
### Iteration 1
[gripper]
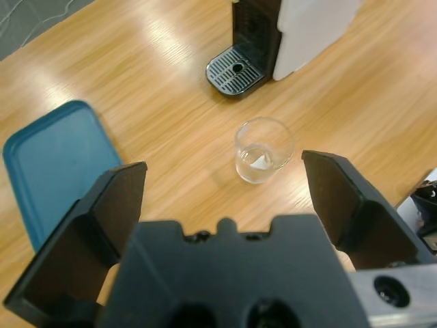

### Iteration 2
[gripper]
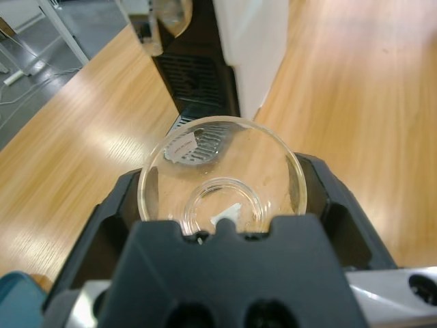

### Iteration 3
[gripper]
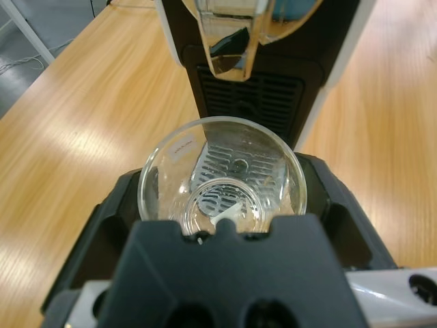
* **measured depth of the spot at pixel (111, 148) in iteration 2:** 31.5 centimetres

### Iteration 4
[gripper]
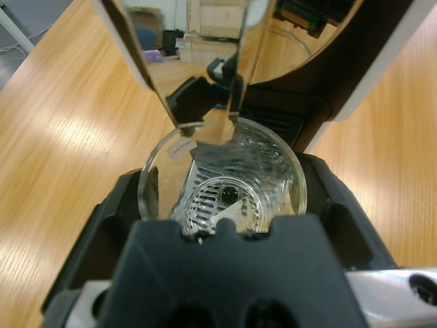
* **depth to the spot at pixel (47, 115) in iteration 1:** 34.7 centimetres
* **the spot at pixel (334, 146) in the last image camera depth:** 20.9 centimetres
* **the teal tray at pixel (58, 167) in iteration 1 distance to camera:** 33.4 centimetres
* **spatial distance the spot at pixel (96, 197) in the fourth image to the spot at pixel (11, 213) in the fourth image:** 9.7 centimetres
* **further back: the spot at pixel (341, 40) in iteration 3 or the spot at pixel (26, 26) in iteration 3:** the spot at pixel (26, 26) in iteration 3
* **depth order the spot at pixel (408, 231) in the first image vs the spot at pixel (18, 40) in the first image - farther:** the spot at pixel (18, 40) in the first image
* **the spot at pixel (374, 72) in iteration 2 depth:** 29.9 centimetres
